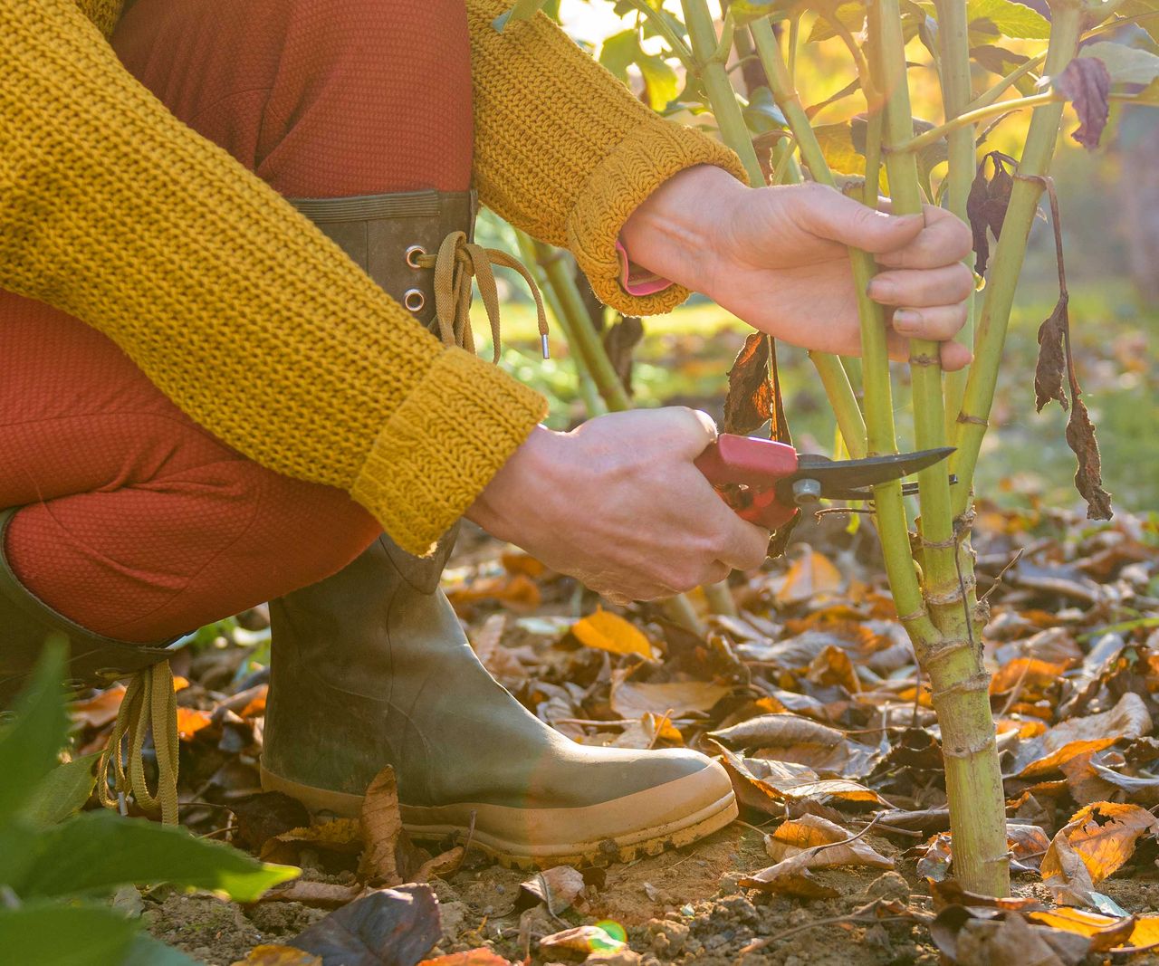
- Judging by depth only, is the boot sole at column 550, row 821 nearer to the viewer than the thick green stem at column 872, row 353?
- nope
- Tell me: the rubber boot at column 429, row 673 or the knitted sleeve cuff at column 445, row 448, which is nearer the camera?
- The knitted sleeve cuff is nearer.
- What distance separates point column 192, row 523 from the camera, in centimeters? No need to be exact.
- I'd estimate 96 cm.
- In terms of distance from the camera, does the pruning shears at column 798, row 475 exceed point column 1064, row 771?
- nope
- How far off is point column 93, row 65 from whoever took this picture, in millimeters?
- The depth is 883 mm.
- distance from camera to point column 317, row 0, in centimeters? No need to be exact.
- Somewhere near 101 cm.
